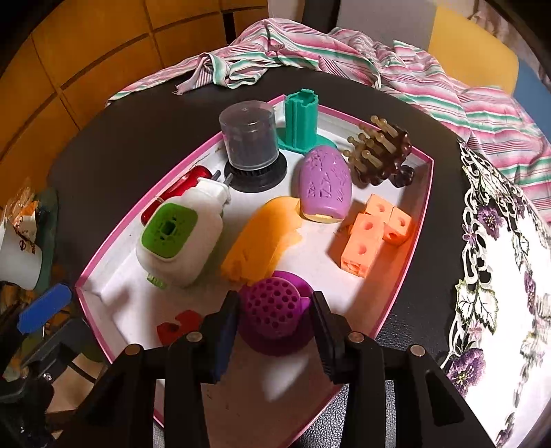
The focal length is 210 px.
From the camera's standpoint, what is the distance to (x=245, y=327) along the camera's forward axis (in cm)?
11.1

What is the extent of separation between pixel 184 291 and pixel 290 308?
3.30 inches

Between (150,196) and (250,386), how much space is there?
6.49 inches

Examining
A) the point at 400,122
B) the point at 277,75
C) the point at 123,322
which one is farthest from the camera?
the point at 277,75

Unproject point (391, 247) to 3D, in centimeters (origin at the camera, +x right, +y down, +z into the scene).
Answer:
(9.3, 0.6, 14.9)

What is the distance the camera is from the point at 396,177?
0.171m

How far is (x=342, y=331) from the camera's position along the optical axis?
3.46 inches

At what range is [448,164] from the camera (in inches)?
7.66

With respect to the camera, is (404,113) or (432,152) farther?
(404,113)

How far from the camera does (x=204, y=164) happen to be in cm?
18.7

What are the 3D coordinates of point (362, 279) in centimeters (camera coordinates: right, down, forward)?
(6.3, 2.8, 14.2)

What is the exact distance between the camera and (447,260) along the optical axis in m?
0.142

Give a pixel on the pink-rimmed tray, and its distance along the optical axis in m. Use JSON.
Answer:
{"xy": [418, 227], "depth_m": 0.127}

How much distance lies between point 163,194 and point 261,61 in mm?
392

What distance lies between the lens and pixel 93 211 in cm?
19.6

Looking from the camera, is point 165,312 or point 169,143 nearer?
point 165,312

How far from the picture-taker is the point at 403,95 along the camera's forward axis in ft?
1.136

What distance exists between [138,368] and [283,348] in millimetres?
75

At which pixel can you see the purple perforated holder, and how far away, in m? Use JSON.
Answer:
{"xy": [273, 304], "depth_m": 0.108}
